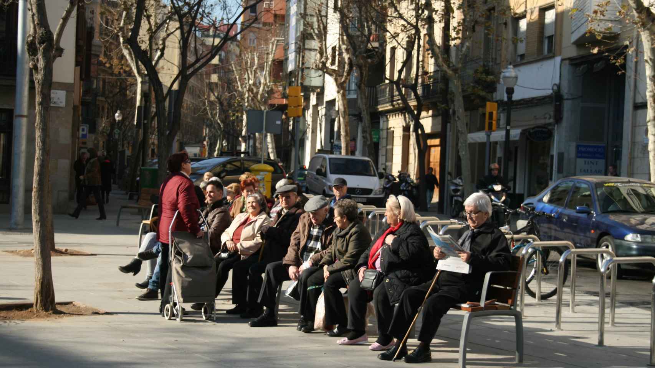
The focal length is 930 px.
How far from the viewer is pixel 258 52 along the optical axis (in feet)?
222

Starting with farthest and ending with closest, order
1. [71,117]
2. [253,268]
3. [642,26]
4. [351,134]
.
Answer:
[351,134], [71,117], [642,26], [253,268]

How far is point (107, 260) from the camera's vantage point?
15055 mm

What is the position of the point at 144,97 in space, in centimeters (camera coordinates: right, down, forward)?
(-764, -362, 3894)

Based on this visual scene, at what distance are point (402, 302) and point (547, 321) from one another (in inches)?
122

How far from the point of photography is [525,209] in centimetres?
1638

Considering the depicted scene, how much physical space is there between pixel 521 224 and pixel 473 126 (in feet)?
80.4

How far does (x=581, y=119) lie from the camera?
100 feet

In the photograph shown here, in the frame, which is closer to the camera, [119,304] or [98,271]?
[119,304]

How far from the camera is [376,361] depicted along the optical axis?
7895mm

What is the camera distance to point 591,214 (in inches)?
606

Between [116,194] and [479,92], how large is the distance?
18372 mm

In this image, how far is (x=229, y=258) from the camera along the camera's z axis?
1095 centimetres

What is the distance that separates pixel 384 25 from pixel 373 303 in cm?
2721

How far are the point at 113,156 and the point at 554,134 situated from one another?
33.2m

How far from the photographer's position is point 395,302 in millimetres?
8258

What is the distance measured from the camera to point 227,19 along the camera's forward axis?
27172 mm

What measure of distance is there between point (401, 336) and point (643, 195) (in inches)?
348

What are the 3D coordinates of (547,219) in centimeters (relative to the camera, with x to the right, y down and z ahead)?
(391, 62, 1656)

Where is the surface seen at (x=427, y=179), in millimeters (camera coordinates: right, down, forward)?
(4177, -184, 38781)

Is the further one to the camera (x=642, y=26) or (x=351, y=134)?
(x=351, y=134)

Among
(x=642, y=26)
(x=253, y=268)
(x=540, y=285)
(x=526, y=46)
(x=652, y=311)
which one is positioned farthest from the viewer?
(x=526, y=46)

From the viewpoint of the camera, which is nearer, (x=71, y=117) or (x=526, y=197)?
(x=71, y=117)
